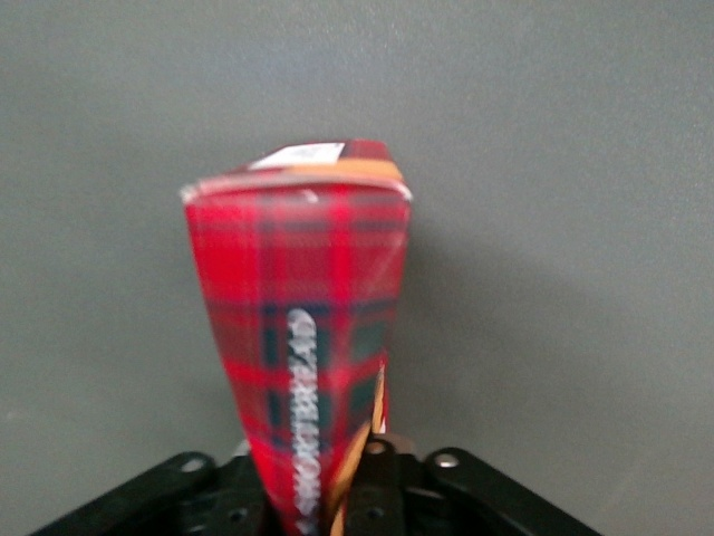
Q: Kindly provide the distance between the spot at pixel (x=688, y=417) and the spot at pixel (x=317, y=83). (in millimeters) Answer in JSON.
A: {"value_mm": 230}
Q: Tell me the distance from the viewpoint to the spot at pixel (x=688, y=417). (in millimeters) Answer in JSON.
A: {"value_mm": 208}
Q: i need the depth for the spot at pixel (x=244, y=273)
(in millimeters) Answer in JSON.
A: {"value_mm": 85}
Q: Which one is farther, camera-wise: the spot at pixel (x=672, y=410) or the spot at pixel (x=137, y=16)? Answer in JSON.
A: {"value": "spot at pixel (x=672, y=410)"}
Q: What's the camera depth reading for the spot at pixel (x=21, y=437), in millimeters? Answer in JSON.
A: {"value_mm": 221}
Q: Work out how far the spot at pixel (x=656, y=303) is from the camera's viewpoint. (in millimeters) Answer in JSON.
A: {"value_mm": 190}
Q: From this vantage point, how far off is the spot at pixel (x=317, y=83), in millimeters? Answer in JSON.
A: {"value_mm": 166}
